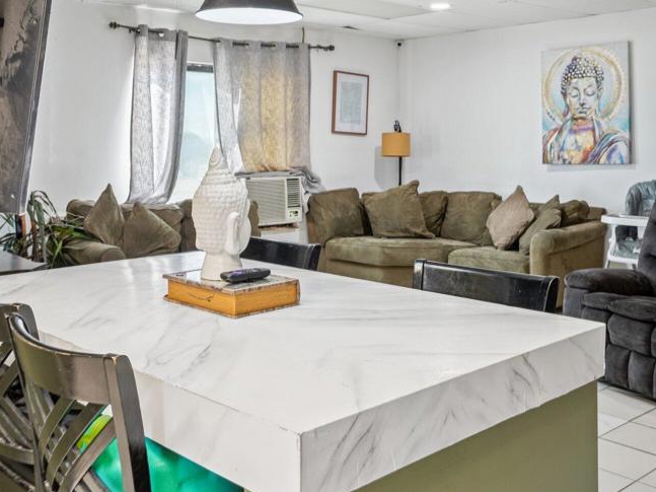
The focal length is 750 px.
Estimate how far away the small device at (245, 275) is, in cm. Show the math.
Edges: (220, 279), (270, 272)
True size ≈ 13.3 cm
Apparent size = √((270 - 220)² + (279 - 272)²) = 50 px
Distance = focal length × true size / apparent size = 750 × 13.3 / 50 = 199.5 cm
